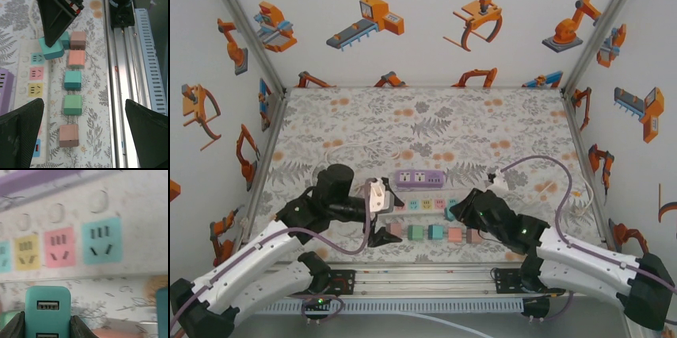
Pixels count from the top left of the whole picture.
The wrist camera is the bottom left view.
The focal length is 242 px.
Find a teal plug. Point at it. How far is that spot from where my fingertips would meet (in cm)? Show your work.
Where the fingertips would meet: pixel (48, 320), depth: about 14.9 cm
Teal plug: pixel (48, 304), depth: about 13.4 cm
Ahead = object depth - fingertip depth = 13.4 - 14.9 = -1.5 cm
Right of the fingertips: about 0.0 cm
Down from the fingertips: about -1.1 cm
Total distance = sqrt(ahead^2 + right^2 + down^2) = sqrt((-1.5)^2 + 0.0^2 + (-1.1)^2) = 1.9 cm
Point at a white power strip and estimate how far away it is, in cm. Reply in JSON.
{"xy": [148, 199], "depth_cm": 16.5}
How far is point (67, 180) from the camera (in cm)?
24.1
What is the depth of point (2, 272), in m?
0.272
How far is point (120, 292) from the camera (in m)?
0.217
